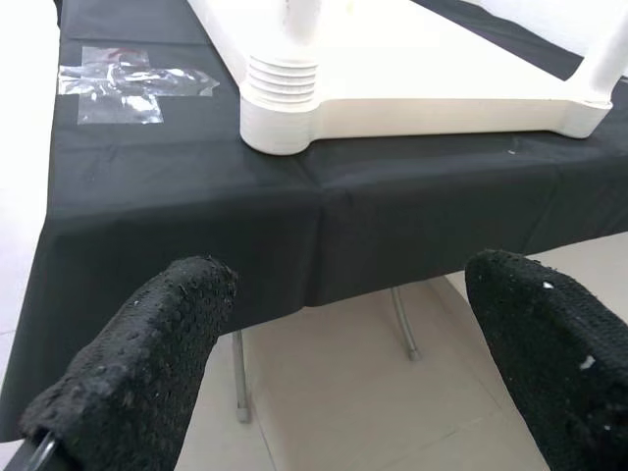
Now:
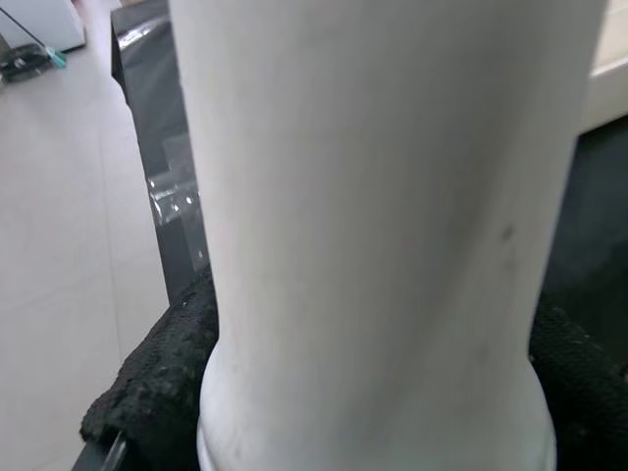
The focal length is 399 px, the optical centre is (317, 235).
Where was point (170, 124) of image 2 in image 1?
[95, 38]
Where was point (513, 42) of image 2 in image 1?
out of view
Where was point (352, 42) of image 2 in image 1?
out of view
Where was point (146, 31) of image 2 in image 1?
out of view
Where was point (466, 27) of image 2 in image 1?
out of view
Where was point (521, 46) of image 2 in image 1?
out of view
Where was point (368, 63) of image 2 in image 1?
out of view
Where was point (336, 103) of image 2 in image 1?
out of view
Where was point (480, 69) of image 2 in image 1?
out of view
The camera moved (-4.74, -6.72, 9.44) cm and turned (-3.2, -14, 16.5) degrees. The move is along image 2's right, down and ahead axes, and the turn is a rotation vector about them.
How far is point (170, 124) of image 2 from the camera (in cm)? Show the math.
In image 1: (95, 38)
Lens distortion: small
Without the rotation = (95, 38) rotated by (3.2, 14, -16.5) degrees = (161, 86)
Shift in y = 86 - 124 = -38 px
Pixels from centre = 86 - 235 = -149 px
Depth = (focal length · move down - pixels from centre · move ahead) / shift = (399 · (-6.72) - (-149) · 9.44) / (-38) = (-2681.28 - (-1406.56)) / (-38) = -1274.72 / (-38) = 33.5 cm
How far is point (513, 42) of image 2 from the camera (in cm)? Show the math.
In image 1: out of view, so can't triangulate
Depth by eye ≈ 5.1 cm
